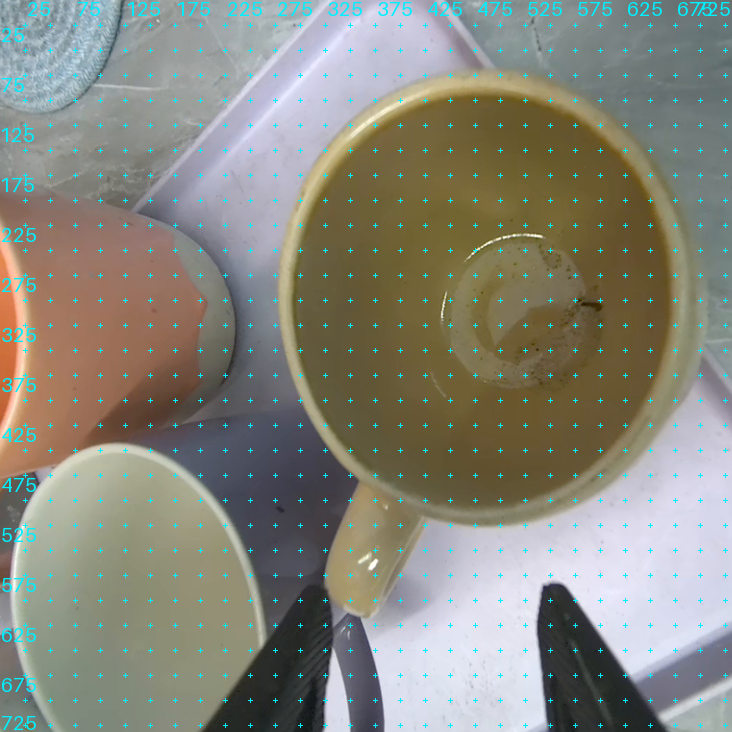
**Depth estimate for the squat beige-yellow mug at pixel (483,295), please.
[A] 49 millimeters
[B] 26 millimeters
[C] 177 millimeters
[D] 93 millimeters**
[C]

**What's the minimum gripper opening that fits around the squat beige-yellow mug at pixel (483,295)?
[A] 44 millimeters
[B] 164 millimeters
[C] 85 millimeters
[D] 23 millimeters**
[C]

